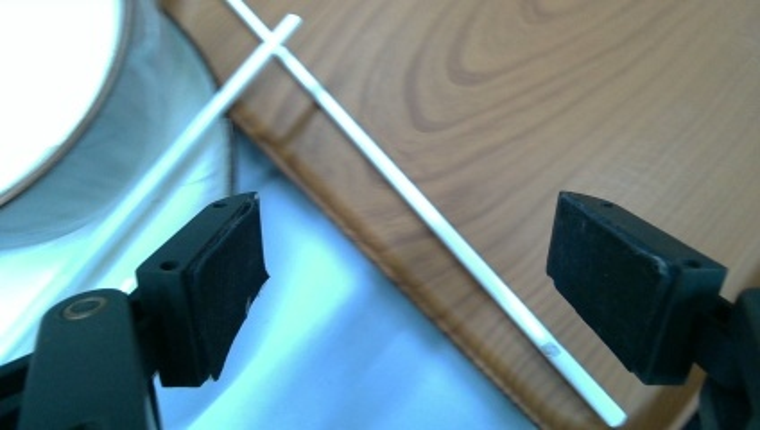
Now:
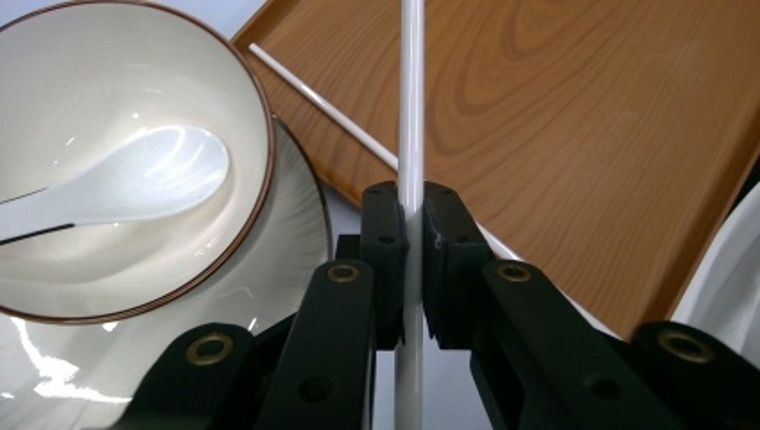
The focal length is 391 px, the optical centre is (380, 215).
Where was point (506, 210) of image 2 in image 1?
[492, 212]
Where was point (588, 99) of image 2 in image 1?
[628, 83]
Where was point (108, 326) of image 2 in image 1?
out of view
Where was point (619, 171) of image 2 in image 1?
[657, 182]
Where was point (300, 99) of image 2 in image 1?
[251, 39]
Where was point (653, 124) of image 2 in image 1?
[715, 127]
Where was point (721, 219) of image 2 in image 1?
out of view
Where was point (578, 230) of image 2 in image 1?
hidden
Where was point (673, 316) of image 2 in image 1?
hidden
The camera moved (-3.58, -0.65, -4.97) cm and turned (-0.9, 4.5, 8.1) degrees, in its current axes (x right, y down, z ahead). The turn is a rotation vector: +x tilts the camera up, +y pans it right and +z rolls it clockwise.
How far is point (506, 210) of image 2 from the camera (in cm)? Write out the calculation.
Match in image 1: (492, 212)
Lens distortion: small
Without the rotation = (492, 212) rotated by (0.9, -4.5, -8.1) degrees = (458, 193)
Parallax in x = 458 - 506 = -48 px
Pixels from centre = 458 - 380 = 78 px
Depth = (focal length * move right - pixels from centre * move ahead) / parallax = (391 * (-3.58) - 78 * (-4.97)) / (-48) = (-1399.78 - (-387.66)) / (-48) = -1012.12 / (-48) = 21.1 cm
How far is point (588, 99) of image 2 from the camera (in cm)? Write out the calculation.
Match in image 1: (628, 83)
Lens distortion: small
Without the rotation = (628, 83) rotated by (0.9, -4.5, -8.1) degrees = (568, 52)
Parallax in y = 52 - 99 = -47 px
Pixels from centre = 52 - 215 = -163 px
Depth = (focal length * move down - pixels from centre * move ahead) / parallax = (391 * (-0.65) - (-163) * (-4.97)) / (-47) = (-254.15 - 810.11) / (-47) = -1064.26 / (-47) = 22.6 cm
